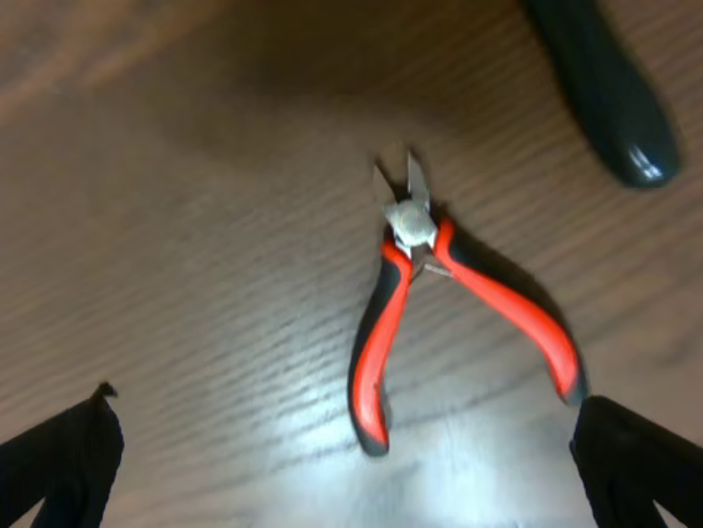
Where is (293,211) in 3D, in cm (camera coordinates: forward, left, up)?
(16.6, 2.0, 1.8)

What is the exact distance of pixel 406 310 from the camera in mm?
172

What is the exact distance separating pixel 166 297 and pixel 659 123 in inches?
6.83

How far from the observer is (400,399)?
0.590 feet

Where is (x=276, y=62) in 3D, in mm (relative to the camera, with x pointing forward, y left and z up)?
(155, 25, 66)

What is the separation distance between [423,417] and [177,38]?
16.0 centimetres

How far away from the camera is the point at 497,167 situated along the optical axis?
6.27 inches

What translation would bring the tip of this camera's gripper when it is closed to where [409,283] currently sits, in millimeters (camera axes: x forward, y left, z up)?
(70, -22, 28)

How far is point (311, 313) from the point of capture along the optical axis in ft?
0.571

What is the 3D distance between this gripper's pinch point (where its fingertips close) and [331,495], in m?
0.113

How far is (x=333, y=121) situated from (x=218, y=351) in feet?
0.310

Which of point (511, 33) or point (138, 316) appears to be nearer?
point (511, 33)

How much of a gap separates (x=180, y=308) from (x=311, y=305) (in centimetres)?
4.9

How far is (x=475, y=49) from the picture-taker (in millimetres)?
151

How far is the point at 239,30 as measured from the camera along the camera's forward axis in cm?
15.4

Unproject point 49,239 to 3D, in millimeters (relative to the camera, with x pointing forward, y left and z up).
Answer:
(173, 112, 9)

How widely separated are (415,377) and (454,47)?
0.115m

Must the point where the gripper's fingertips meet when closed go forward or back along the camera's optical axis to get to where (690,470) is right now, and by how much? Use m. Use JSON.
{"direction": "back", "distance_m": 0.028}

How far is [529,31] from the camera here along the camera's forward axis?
0.490 feet

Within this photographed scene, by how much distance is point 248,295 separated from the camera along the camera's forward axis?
17.4 cm

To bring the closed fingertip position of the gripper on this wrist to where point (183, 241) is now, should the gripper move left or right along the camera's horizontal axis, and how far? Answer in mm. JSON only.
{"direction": "left", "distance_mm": 59}

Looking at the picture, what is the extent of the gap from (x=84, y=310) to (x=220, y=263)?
5.8cm

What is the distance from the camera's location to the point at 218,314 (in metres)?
0.176

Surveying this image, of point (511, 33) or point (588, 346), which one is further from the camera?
point (588, 346)
